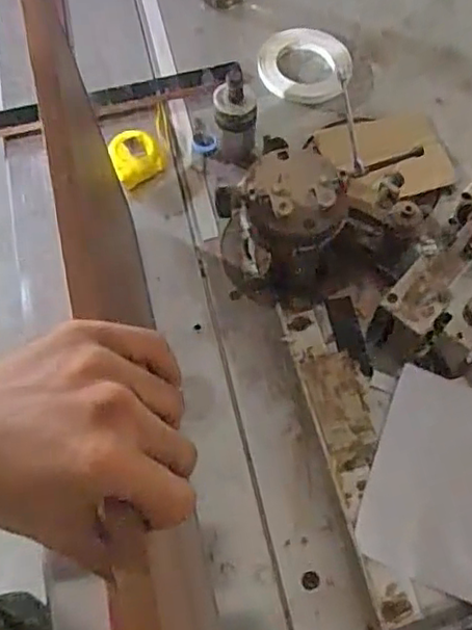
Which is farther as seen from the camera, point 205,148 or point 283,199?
point 205,148

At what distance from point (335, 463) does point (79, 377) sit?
408mm

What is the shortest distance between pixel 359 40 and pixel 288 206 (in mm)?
478

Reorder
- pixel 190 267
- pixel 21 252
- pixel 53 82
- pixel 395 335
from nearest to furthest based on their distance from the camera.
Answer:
pixel 53 82
pixel 395 335
pixel 190 267
pixel 21 252

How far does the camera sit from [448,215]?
84.0cm

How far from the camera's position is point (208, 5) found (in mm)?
1062

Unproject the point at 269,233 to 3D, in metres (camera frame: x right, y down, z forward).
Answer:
(0.037, -0.089, 0.710)

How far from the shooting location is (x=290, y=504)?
716 mm

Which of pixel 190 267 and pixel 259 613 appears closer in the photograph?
pixel 259 613

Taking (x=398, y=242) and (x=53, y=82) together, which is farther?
(x=398, y=242)

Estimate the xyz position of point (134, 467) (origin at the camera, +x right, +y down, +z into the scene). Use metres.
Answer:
(-0.045, 0.068, 0.309)

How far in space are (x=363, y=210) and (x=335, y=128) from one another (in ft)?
0.662

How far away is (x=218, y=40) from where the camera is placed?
1.078 m

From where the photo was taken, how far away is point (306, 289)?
31.77 inches

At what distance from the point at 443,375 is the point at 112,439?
52.5 cm

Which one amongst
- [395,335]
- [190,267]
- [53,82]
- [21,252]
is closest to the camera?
[53,82]

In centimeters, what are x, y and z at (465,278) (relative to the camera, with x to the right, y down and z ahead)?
(29.1, -4.6, 81.2)

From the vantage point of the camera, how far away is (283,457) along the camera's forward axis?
0.735 metres

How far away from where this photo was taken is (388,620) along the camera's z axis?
0.657 meters

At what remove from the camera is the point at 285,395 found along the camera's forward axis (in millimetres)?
757

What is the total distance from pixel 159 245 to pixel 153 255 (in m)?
0.015

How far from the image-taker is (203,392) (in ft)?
2.534

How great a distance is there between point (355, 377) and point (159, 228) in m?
0.322
